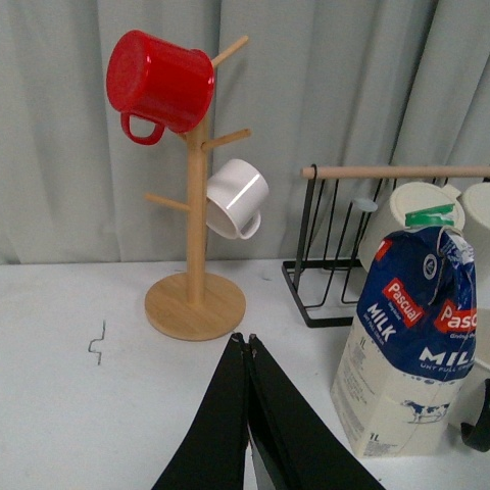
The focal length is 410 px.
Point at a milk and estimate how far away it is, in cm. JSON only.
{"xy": [408, 348], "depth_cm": 28.2}
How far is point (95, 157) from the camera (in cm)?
49.9
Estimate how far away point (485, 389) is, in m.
0.320
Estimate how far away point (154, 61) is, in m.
0.319
